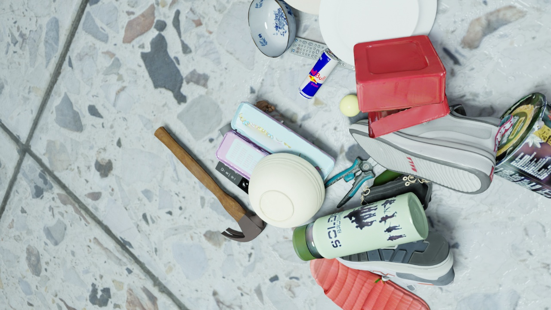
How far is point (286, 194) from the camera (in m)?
0.705
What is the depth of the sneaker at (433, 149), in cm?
63.8
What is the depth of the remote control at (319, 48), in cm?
73.6
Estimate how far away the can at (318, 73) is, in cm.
73.0
